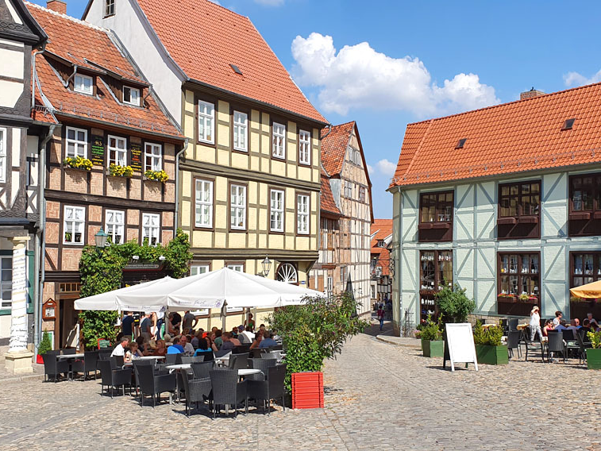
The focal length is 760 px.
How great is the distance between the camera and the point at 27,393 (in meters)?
15.4

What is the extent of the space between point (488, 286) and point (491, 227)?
7.36 feet

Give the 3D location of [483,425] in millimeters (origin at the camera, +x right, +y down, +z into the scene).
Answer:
(2743, 3000, 11285)

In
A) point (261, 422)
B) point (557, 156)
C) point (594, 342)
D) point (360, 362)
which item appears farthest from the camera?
point (557, 156)

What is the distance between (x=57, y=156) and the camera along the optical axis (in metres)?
21.5

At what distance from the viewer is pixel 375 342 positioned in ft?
101

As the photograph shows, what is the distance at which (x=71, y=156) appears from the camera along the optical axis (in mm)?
21919

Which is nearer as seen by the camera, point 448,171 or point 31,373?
point 31,373

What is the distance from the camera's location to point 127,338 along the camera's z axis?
15.9 m

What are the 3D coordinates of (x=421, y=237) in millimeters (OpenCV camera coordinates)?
(5047, 478, 31465)

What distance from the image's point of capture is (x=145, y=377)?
13307 millimetres

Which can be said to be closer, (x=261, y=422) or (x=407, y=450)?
(x=407, y=450)

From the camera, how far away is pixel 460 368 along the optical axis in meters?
19.2

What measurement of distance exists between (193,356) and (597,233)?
1586cm

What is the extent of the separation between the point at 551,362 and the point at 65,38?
17.6 meters

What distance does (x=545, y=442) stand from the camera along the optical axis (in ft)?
33.0

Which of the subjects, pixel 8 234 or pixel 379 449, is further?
pixel 8 234

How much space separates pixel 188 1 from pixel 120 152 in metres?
9.60

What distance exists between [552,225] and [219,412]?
17.6 meters

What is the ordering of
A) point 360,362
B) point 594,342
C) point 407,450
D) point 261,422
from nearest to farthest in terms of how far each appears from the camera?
point 407,450 < point 261,422 < point 594,342 < point 360,362

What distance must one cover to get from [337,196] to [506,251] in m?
17.2

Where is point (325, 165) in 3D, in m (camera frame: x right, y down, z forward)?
(1.53, -3.59, 45.61)

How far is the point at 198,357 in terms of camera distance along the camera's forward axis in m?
15.0
